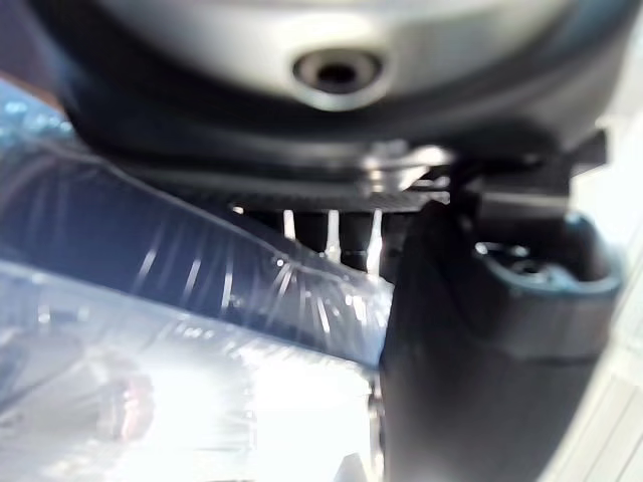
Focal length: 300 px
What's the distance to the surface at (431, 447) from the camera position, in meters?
Around 0.069 m.
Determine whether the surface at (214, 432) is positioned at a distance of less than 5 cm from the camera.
no
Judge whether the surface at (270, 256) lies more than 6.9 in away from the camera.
no
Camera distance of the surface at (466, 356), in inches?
2.2 in, roughly.
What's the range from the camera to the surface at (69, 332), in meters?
0.065 m from the camera.
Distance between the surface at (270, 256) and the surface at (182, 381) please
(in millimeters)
41 mm or so.
